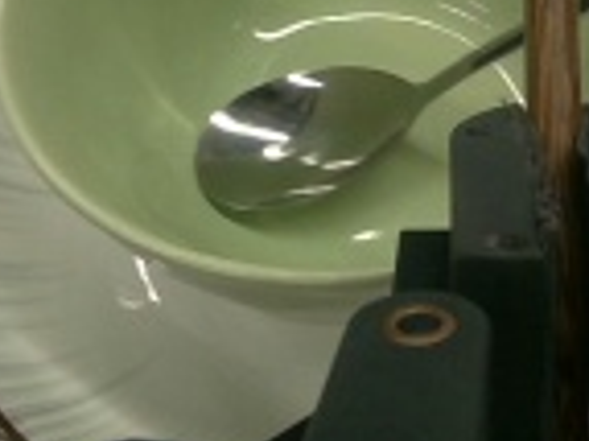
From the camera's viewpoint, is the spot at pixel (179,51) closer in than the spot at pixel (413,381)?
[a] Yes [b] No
[b] No
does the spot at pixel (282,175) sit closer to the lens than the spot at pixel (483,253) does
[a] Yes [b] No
[b] No
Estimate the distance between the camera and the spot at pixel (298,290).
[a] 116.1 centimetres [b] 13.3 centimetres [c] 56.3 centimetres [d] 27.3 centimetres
[b] 13.3 centimetres
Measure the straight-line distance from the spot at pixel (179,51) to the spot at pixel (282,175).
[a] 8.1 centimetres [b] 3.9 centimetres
[b] 3.9 centimetres
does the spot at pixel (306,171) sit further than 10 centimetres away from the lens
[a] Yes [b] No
[a] Yes
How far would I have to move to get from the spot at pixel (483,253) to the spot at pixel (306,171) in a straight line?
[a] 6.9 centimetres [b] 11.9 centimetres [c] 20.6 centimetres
[b] 11.9 centimetres
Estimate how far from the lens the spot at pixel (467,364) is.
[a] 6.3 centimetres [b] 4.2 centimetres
[a] 6.3 centimetres
